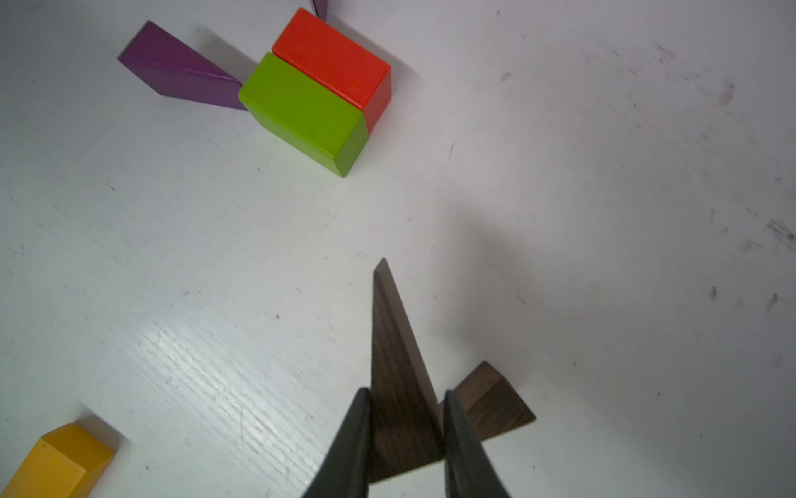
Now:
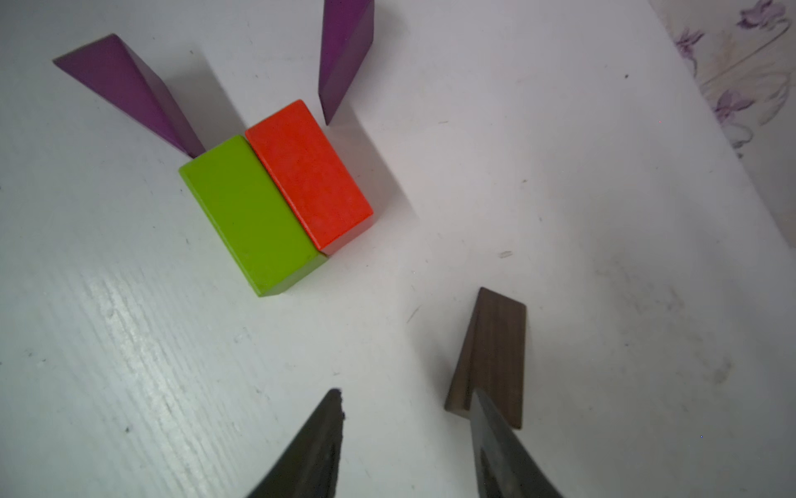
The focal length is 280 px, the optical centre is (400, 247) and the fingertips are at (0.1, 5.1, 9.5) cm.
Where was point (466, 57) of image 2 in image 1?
out of view
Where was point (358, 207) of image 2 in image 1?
[378, 66]
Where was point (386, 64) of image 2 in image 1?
out of view
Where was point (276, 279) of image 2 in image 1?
[341, 142]
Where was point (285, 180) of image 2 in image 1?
[315, 70]
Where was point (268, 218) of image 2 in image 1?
[316, 101]
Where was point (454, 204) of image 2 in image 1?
[448, 55]
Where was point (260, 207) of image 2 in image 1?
[306, 96]
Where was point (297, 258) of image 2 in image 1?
[349, 121]
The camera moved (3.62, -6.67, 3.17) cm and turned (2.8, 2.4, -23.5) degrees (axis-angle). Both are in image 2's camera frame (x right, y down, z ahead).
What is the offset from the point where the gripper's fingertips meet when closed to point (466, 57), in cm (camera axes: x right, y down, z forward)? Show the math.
In image 1: out of view, so can't triangulate
Depth by eye ≈ 17.6 cm
Right of the camera ≈ 4.1 cm
Down from the camera ≈ -11.1 cm
Offset = (right, down, depth) - fingertips = (4.1, -11.1, 17.6) - (0.1, 5.1, 9.5) = (4.0, -16.2, 8.1) cm
Between the fingers? no
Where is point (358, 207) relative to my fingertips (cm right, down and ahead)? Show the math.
In image 1: (378, 66)
Lens distortion: small
Corrected for the turn = (378, 66) rotated by (-2.8, -2.4, 23.5) degrees = (436, 88)
Parallax in y = 88 - 207 = -119 px
Pixels from centre = 88 - 247 = -159 px
Depth = (focal length × move down - pixels from centre × move ahead) / parallax = (280 × (-6.67) - (-159) × 3.17) / (-119) = (-1867.6 - (-504.03)) / (-119) = -1363.57 / (-119) = 11.5 cm
Right of the camera = (x - centre x) × depth / focal length = (358 - 400) × 11.5 / 280 = -1.7 cm
Down from the camera = (y - centre y) × depth / focal length = (207 - 247) × 11.5 / 280 = -1.6 cm
Offset = (right, down, depth) - fingertips = (-1.7, -1.6, 11.5) - (0.1, 5.1, 9.5) = (-1.8, -6.7, 2.0) cm
Between the fingers? no
